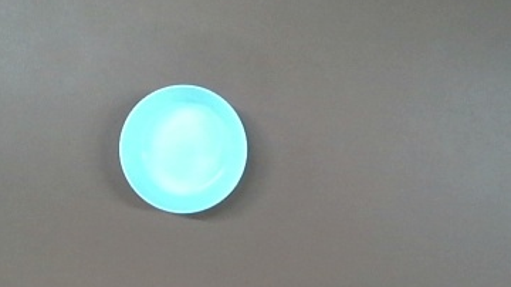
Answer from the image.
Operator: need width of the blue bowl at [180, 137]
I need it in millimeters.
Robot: 123 mm
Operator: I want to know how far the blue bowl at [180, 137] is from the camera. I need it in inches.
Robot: 21.7 in
